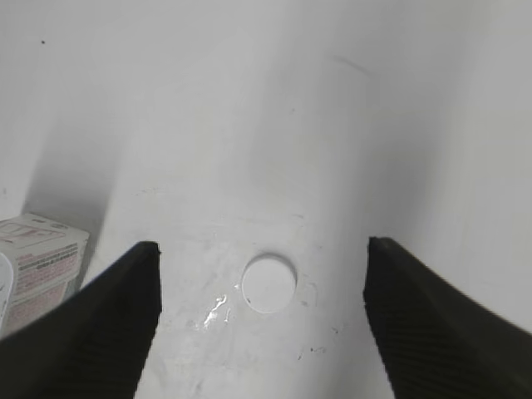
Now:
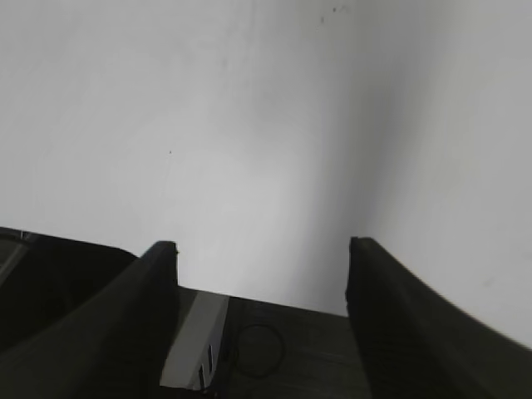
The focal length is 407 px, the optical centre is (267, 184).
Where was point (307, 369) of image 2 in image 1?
out of view
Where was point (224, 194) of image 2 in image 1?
out of view
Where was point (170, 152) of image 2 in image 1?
out of view
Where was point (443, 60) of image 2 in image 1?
out of view
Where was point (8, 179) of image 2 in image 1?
out of view
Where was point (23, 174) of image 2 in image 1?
out of view
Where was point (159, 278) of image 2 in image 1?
on the gripper
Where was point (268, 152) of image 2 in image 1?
out of view
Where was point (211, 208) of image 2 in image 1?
out of view
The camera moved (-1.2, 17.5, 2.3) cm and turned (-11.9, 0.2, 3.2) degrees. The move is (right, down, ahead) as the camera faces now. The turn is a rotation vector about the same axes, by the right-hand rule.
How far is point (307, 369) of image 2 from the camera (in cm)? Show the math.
Same point in image 1: out of view, so can't triangulate
Estimated depth: about 116.5 cm
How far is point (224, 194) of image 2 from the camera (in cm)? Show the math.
Same point in image 1: out of view, so can't triangulate
Estimated depth: about 32.0 cm
